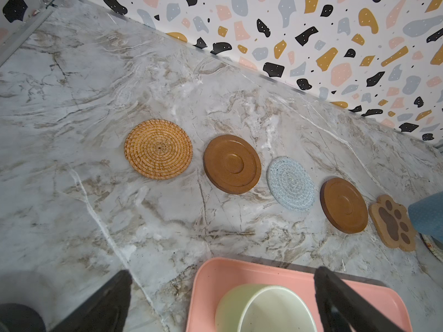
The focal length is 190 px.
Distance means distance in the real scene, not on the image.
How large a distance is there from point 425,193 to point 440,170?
6.11 inches

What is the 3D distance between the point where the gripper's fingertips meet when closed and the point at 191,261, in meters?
0.18

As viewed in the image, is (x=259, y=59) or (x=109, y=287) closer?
(x=109, y=287)

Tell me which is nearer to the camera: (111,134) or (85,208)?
(85,208)

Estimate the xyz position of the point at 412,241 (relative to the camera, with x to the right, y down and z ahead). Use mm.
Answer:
(417, 154, 398)

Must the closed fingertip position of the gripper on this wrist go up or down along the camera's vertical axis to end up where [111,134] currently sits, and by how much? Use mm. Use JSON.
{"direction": "up", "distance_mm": 102}

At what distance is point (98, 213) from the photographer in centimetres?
24.9

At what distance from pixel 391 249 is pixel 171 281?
0.44 m

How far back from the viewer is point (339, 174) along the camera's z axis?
1.395 ft

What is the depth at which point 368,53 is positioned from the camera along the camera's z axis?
46.1cm

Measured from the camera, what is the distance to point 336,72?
1.663ft

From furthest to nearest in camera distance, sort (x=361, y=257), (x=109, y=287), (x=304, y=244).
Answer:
(x=361, y=257)
(x=304, y=244)
(x=109, y=287)

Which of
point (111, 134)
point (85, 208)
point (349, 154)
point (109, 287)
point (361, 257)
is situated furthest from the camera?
point (349, 154)

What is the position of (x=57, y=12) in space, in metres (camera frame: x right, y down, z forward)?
(-0.316, -0.276, 0.374)

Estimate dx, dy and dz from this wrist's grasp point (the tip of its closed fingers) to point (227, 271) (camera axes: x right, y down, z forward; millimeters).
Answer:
(9, 87, 170)

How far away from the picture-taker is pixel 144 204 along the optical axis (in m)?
0.27

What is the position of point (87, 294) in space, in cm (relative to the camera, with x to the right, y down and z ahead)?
(-15.6, 14.0, 21.0)

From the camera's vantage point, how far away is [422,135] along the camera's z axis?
0.64m

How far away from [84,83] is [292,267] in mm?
456

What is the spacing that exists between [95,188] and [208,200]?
163 mm

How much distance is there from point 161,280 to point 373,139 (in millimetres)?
620

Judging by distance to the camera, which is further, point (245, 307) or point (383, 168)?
point (383, 168)

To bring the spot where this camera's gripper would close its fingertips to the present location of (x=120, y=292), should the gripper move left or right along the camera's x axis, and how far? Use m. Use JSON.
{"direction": "left", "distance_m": 0.045}

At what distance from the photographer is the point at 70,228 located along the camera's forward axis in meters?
0.23

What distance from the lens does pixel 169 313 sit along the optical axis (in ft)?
0.74

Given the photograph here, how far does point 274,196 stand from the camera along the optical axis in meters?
0.34

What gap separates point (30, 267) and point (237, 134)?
349mm
